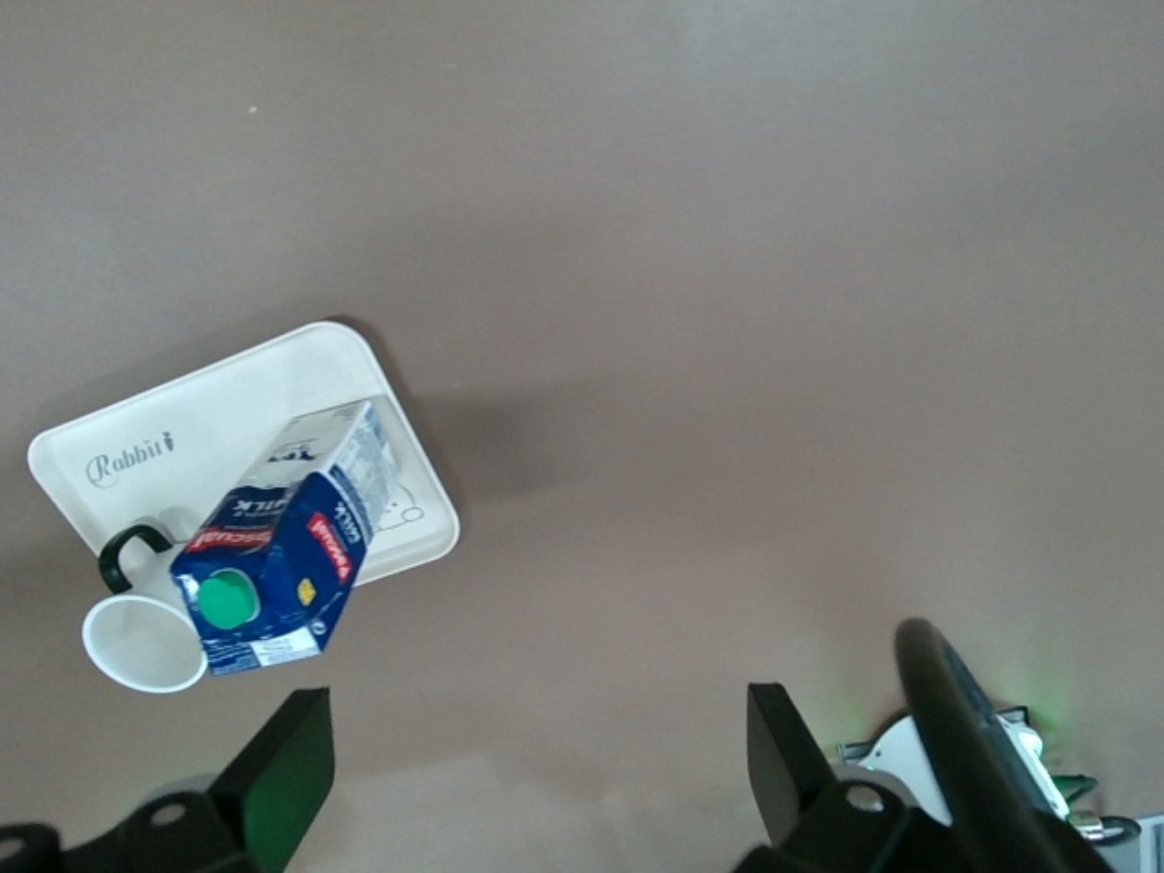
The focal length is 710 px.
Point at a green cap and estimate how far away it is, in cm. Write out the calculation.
Position in the image: (228, 599)
Edge pixels: (214, 573), (240, 625)
Size in pixels = sqrt((240 - 214)^2 + (625 - 573)^2) = 58 px
Actual size: about 3.2 cm
Distance = focal length * actual size / size in pixels = 710 * 3.2 / 58 = 39.2 cm
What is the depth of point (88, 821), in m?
0.75
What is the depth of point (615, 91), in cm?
46.8
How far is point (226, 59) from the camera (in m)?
0.46
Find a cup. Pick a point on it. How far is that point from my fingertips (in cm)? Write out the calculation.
Where the fingertips would meet: at (539, 695), depth: about 16.4 cm
Cup: at (139, 635), depth: about 57.9 cm
Ahead = object depth - fingertip depth = 57.9 - 16.4 = 41.5 cm
Right of the fingertips: about -36.0 cm
Down from the fingertips: about 10.3 cm
Total distance = sqrt(ahead^2 + right^2 + down^2) = sqrt(41.5^2 + (-36.0)^2 + 10.3^2) = 55.9 cm
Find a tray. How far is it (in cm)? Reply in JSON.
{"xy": [155, 455], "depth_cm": 57.2}
